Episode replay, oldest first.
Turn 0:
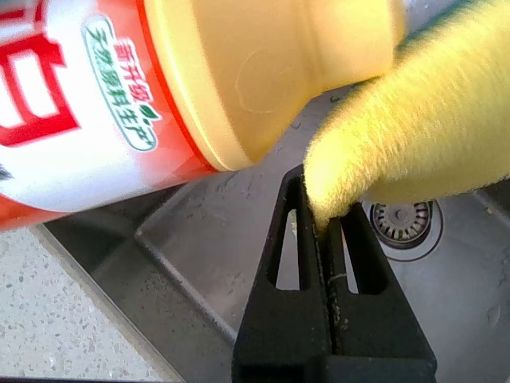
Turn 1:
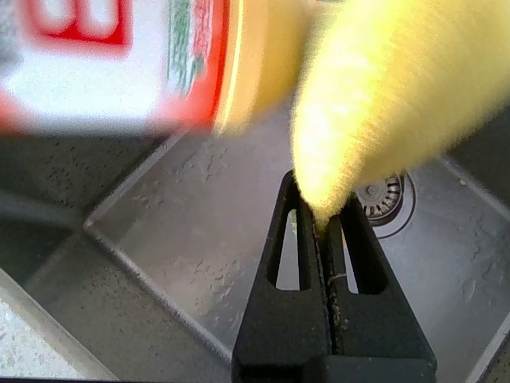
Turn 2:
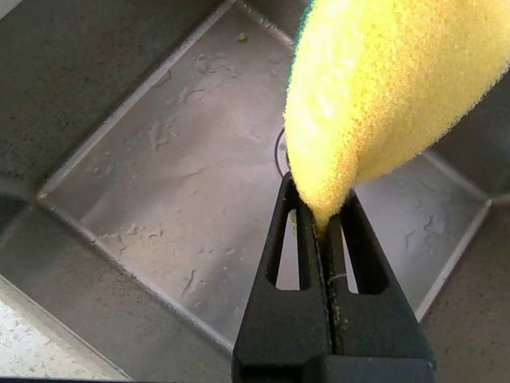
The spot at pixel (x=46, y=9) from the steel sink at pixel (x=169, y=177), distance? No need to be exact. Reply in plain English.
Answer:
About 22 cm, straight-line.
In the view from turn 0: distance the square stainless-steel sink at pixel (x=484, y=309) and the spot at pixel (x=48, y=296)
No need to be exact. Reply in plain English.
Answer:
They're about 50 cm apart.
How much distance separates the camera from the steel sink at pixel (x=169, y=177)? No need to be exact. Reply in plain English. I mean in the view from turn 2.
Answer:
It's roughly 48 cm from the lens.
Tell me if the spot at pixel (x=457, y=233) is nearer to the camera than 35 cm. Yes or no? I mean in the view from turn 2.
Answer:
no
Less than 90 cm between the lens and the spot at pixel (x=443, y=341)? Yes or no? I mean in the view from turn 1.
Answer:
yes
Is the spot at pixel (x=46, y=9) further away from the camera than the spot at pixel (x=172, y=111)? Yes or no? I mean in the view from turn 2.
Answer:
no
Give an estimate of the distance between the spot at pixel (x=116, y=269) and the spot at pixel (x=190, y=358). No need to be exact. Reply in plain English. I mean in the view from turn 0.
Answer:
Best guess: 14 cm.
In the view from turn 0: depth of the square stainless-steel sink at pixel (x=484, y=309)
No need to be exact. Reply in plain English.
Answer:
Maybe 47 cm.
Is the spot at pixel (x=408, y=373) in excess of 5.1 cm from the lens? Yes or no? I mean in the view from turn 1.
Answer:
yes
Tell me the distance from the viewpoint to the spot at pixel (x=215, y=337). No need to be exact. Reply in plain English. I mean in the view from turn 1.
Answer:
The camera is 42 cm from the spot at pixel (x=215, y=337).
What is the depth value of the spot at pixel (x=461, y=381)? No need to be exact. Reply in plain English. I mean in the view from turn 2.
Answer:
Maybe 34 cm.
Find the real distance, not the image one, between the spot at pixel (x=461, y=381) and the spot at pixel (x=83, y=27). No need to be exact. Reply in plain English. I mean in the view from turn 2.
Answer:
Around 50 cm, point to point.
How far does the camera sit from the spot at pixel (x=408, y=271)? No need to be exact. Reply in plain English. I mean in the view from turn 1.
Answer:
It's roughly 46 cm from the lens.
